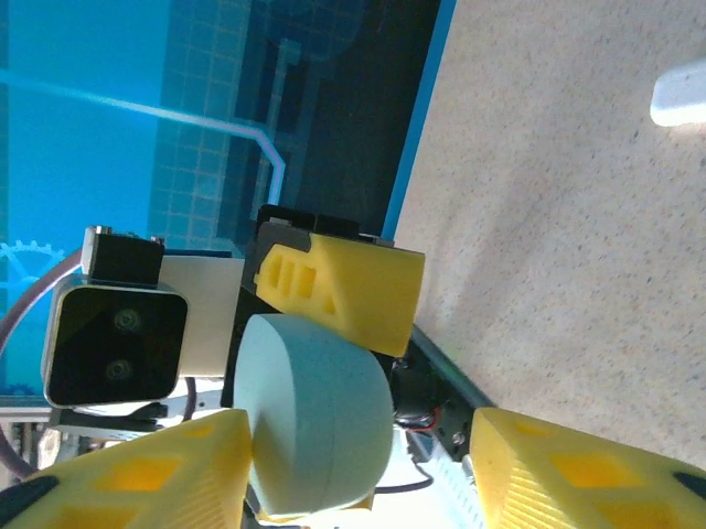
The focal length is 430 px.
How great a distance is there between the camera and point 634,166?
0.358 metres

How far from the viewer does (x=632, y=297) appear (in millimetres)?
346

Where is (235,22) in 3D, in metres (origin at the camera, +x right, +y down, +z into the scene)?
(-0.182, -0.377, 0.655)

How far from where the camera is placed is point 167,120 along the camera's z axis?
0.670m

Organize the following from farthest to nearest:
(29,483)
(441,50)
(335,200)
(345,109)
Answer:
(335,200) > (345,109) > (441,50) > (29,483)

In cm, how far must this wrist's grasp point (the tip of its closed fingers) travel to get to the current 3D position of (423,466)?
56.3

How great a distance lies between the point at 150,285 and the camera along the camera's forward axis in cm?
15.8

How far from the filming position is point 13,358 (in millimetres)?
711

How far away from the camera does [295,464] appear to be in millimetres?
82

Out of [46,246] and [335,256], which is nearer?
[335,256]

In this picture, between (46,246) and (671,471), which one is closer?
(671,471)

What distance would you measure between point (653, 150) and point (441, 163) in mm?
327

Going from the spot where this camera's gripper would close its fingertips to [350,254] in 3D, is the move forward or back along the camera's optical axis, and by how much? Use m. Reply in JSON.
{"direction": "forward", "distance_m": 0.022}

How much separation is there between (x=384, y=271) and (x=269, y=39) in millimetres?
684

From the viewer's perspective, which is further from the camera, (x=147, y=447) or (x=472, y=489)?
(x=472, y=489)

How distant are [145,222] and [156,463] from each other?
718mm

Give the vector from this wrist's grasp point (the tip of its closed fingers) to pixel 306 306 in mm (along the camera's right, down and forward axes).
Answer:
(-15, -24, 28)

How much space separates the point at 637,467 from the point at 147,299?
145 mm

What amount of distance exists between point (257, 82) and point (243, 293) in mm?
617

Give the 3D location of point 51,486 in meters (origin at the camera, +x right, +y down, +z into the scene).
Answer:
(-0.043, 0.031, 0.060)

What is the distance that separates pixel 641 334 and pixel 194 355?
33.2 cm

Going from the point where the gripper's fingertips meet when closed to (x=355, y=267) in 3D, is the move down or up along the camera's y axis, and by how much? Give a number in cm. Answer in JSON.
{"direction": "up", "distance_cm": 3.5}

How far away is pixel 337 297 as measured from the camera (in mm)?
109

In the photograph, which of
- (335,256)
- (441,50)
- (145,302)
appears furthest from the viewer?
(441,50)

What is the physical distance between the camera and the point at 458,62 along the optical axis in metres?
0.639

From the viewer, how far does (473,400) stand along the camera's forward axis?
509 millimetres

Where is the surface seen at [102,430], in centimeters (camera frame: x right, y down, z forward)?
(-24.1, 15.4, 40.8)
